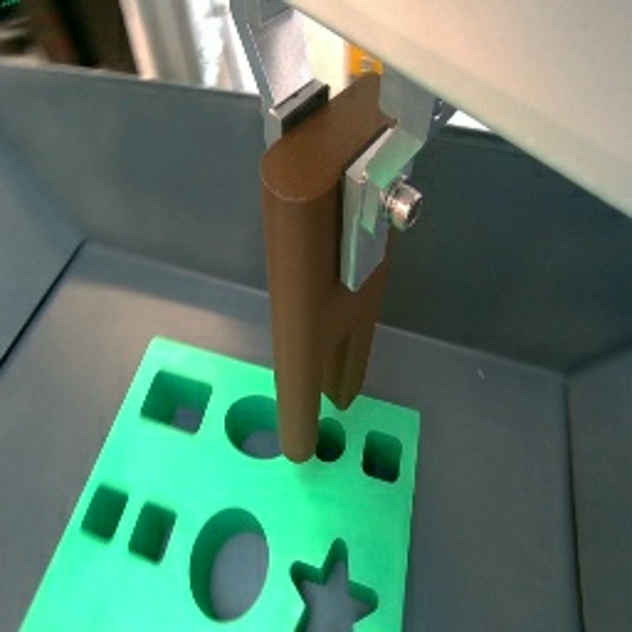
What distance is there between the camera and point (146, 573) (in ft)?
0.823

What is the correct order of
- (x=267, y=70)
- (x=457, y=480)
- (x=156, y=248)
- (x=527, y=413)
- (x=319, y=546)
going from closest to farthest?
1. (x=267, y=70)
2. (x=319, y=546)
3. (x=457, y=480)
4. (x=527, y=413)
5. (x=156, y=248)

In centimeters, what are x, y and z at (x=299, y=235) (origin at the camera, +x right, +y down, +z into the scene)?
(-0.3, -1.9, 11.9)

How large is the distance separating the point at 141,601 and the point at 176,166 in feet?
0.898

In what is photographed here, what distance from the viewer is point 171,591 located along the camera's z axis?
0.806ft

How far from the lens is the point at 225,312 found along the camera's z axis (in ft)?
1.340

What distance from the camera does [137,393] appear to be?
1.027 feet

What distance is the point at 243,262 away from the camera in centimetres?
40.7

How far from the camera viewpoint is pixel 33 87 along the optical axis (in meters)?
0.365

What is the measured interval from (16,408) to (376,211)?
407 mm

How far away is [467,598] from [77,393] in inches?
14.46

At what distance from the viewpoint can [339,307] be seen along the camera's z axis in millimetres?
155

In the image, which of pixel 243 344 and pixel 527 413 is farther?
pixel 243 344

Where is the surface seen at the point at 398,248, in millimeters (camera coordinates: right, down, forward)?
(80, -45, 343)

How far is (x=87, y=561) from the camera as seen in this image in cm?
25.7

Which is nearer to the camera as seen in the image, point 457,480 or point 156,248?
point 457,480

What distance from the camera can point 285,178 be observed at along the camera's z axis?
4.56 inches

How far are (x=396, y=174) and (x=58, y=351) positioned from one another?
16.11 inches

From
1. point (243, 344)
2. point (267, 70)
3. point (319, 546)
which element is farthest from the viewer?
point (243, 344)

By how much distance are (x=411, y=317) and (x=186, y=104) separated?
0.820 ft

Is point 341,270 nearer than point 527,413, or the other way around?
point 341,270

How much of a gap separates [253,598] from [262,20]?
0.279 m

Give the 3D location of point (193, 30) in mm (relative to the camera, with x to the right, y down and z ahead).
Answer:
(-125, -233, 415)
